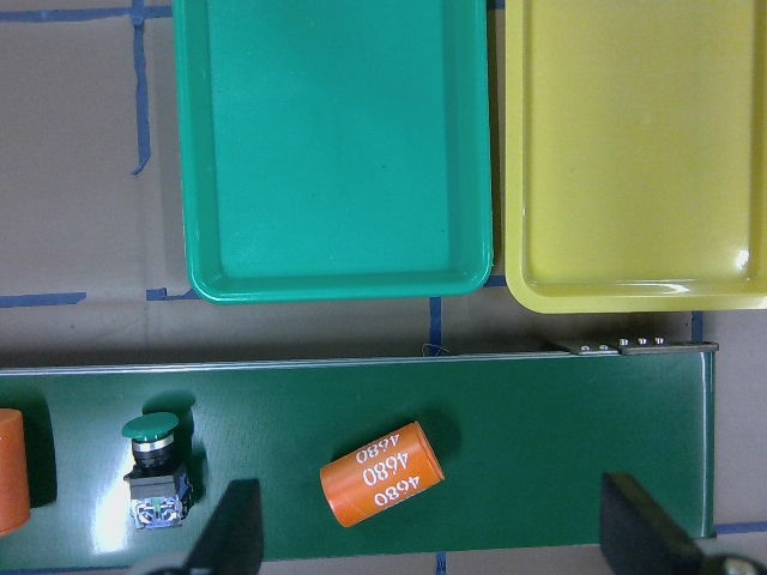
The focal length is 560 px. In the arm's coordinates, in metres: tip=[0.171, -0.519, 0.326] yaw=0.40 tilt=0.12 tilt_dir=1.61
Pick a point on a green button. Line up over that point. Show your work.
Green button: pixel (150, 428)
Going straight down, the gripper lands at: (389, 363)
Offset right in the picture ≈ -0.175 m
Offset up in the picture ≈ -0.041 m
Picture right, in the arm's axes = (cos(yaw), sin(yaw)) = (cos(0.40), sin(0.40)) = (0.921, 0.389)
Picture up, in the arm's axes = (-sin(yaw), cos(yaw)) = (-0.389, 0.921)
Move = offset right * picture right + offset up * picture up = -0.175 * (0.921, 0.389) + (-0.041) * (-0.389, 0.921) = (-0.145, -0.106) m
Goal = tip + move = (0.171, -0.519) + (-0.145, -0.106) = (0.026, -0.625) m
Distance to move = sqrt((-0.145)^2 + (-0.106)^2) = 0.180 m
Lined up already (within 0.02 m)? 0.180 >= 0.02, so no
